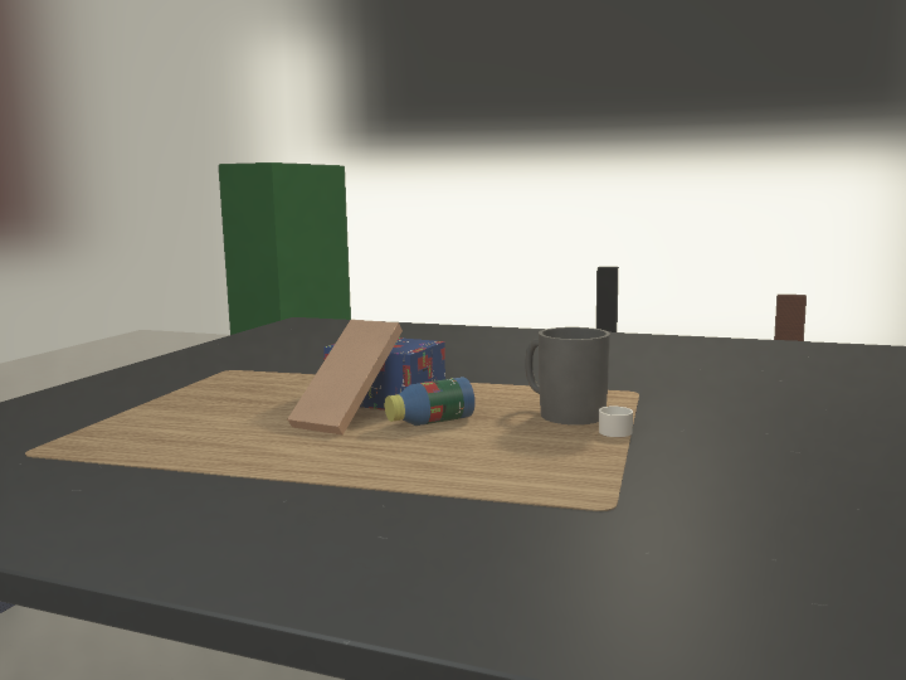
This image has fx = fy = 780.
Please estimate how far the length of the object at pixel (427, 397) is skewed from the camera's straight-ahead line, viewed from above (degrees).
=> 62
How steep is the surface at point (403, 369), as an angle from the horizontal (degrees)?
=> 90
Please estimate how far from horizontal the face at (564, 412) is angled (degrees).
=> 86
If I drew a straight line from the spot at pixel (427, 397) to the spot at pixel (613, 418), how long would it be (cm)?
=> 21.4
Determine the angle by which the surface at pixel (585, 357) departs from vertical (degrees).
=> 0
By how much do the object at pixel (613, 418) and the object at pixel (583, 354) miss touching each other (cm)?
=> 1.9
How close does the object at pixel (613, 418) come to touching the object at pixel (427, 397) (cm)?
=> 14.8
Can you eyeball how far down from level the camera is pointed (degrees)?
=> 11
